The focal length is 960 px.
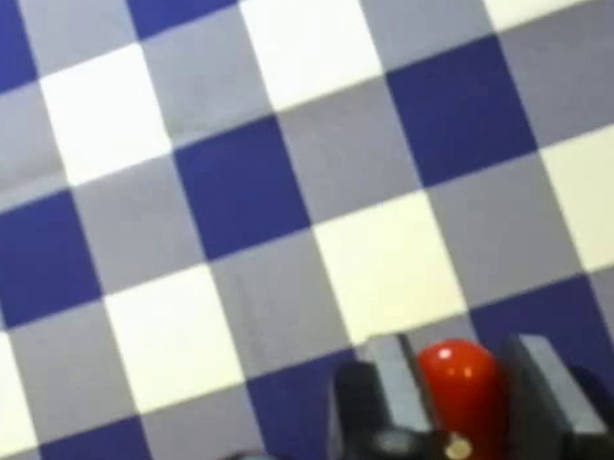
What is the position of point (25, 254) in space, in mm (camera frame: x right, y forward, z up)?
(-106, 359, -10)

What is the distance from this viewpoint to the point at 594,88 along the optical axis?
13.10 inches

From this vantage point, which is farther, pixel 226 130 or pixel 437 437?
pixel 226 130

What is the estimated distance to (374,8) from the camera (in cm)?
35.0

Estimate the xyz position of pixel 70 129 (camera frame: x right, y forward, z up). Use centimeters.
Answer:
(-8.9, 36.4, 3.8)

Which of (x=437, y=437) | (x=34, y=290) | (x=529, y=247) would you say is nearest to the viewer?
(x=437, y=437)

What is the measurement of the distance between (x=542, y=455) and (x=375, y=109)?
0.708 feet

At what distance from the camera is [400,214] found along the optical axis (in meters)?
0.337

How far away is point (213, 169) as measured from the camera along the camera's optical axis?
0.352 metres

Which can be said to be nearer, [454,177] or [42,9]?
[454,177]

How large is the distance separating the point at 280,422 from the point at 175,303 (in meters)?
0.058

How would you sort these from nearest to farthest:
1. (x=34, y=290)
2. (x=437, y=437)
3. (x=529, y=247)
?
(x=437, y=437), (x=529, y=247), (x=34, y=290)

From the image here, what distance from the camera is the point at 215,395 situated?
0.339m

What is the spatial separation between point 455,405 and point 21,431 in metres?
0.233

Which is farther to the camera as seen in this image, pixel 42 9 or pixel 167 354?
pixel 42 9

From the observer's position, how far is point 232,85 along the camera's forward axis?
0.355m

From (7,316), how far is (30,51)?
102mm

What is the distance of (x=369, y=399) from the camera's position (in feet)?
0.491

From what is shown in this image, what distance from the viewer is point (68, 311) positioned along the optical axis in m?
0.353

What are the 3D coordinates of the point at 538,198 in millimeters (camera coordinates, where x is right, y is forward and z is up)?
(78, 330, 10)

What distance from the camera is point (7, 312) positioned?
14.07 inches

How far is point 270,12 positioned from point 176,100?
0.154ft

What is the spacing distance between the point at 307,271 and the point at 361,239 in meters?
0.022
